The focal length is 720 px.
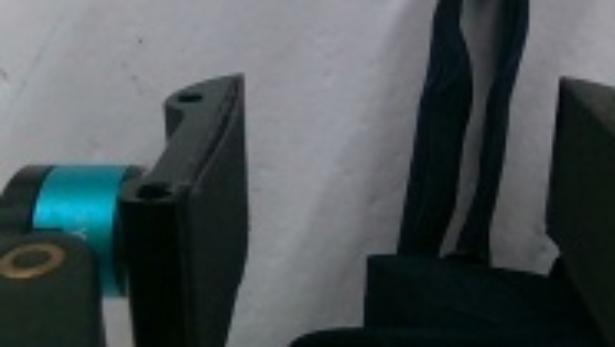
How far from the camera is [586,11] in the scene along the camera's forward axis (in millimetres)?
118

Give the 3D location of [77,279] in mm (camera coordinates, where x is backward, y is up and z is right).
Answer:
(-66, -9, -20)

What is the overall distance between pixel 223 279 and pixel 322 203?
36 millimetres

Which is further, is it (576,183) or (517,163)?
(517,163)

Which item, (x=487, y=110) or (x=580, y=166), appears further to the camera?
(x=487, y=110)

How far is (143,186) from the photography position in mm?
75

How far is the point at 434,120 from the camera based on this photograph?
4.58 inches

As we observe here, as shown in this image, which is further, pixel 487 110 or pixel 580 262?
pixel 487 110

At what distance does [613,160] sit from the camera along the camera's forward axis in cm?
7.9

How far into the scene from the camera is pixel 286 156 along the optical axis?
0.405 feet

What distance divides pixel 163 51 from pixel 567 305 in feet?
0.255

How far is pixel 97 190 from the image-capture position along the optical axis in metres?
0.081

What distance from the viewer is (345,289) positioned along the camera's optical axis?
12.3 cm

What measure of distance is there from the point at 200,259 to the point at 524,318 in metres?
0.038

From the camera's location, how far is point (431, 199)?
0.117 meters

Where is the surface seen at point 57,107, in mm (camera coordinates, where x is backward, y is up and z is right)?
(-127, 12, -44)

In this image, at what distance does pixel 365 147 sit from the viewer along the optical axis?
0.401 ft

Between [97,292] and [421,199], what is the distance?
0.210ft

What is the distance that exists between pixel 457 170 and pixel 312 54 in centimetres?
3.2

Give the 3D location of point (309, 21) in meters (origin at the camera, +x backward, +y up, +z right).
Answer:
(-0.123, 0.027, 0.000)
